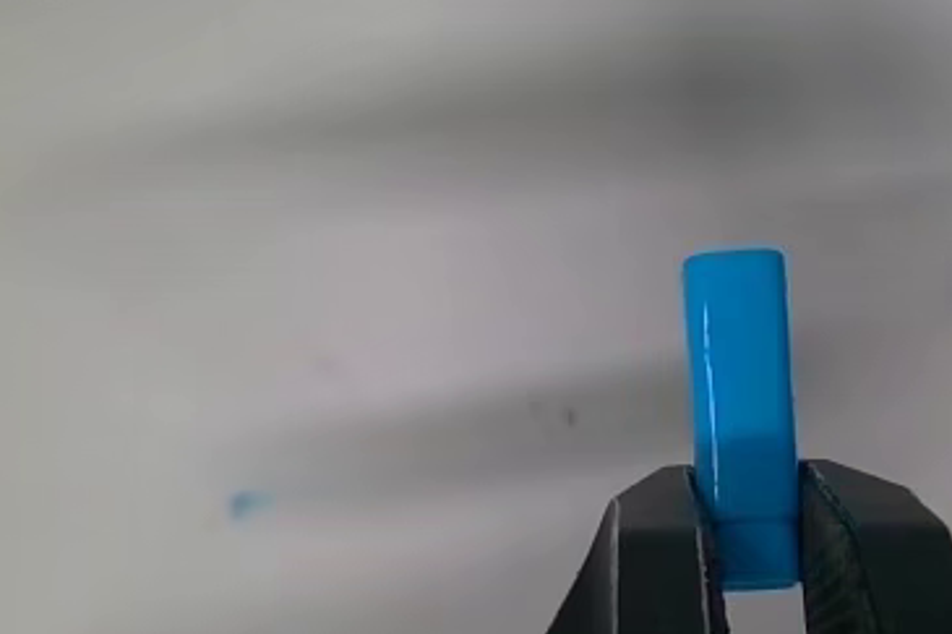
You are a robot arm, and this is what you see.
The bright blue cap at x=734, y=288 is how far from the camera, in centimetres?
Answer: 9.7
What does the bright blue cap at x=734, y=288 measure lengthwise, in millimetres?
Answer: 31
